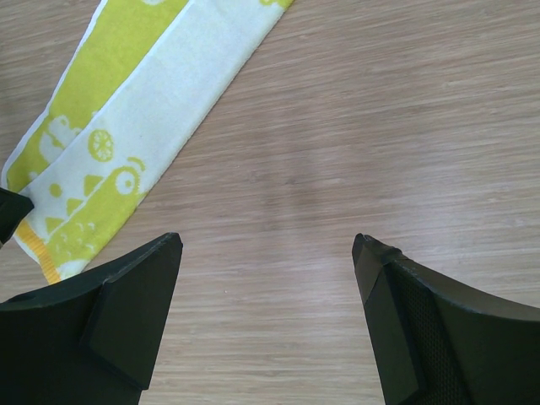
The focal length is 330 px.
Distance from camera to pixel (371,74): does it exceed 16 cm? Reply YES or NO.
YES.
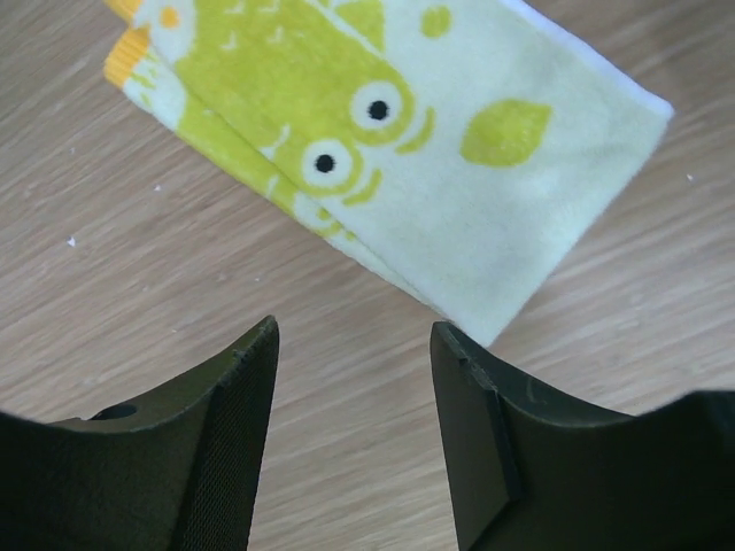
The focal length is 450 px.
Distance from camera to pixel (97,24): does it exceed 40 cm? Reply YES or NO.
NO.
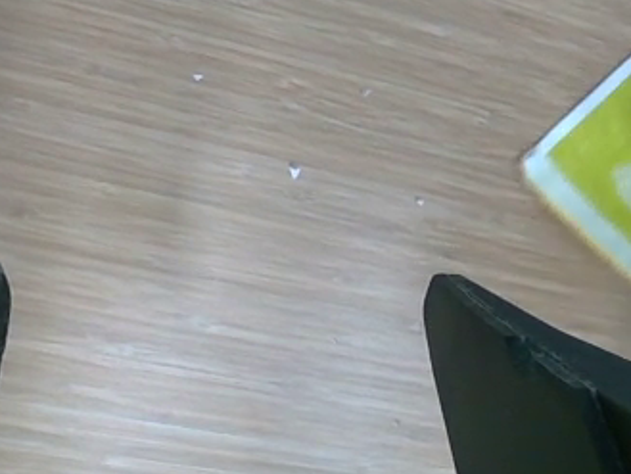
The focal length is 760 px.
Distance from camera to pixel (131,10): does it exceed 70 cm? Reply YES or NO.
NO.
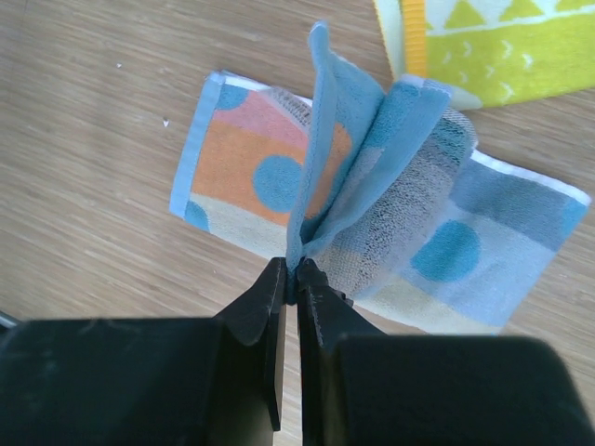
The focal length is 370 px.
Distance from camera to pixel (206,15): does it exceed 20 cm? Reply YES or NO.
YES.
